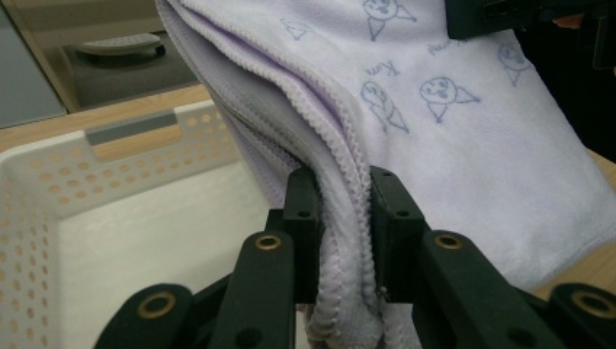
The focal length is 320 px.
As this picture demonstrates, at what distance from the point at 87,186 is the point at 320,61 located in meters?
0.285

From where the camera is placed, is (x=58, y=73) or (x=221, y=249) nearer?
(x=221, y=249)

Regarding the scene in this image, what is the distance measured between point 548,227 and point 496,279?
10.3 centimetres

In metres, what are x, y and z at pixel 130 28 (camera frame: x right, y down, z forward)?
(-0.695, -0.571, 1.220)

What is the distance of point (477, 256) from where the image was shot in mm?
66

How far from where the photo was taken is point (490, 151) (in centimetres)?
14.9

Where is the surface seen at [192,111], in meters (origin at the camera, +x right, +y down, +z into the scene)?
(-0.116, -0.064, 0.316)

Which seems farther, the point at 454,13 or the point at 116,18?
the point at 116,18

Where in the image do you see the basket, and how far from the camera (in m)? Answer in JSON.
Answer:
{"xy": [146, 240], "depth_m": 0.298}

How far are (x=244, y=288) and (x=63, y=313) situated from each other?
11.00 inches

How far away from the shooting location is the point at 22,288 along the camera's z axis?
21.7 cm

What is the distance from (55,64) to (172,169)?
1313mm

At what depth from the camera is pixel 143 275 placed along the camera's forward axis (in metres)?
0.273

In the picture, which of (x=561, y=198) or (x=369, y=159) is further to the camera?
(x=561, y=198)

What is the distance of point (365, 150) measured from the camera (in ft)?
0.340

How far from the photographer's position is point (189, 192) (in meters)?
0.340

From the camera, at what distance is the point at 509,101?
0.547ft

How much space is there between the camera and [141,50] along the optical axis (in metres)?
1.664
